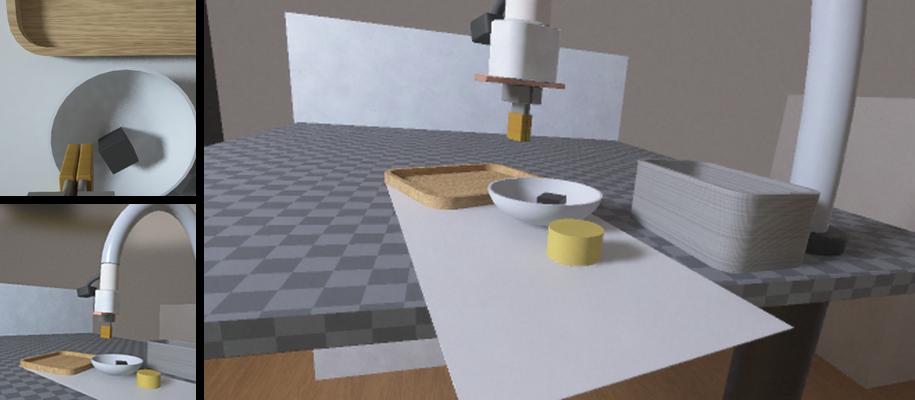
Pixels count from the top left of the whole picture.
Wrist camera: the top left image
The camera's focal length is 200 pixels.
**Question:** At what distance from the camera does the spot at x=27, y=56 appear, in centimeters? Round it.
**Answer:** Approx. 19 cm.

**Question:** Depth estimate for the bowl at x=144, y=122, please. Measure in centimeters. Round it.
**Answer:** Approx. 21 cm.

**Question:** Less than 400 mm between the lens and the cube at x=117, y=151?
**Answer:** Yep.

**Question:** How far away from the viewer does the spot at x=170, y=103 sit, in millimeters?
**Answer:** Approx. 189 mm.

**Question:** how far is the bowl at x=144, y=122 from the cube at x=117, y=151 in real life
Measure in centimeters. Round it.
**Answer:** Approx. 5 cm.

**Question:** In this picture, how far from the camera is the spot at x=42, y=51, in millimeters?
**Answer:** Approx. 179 mm.

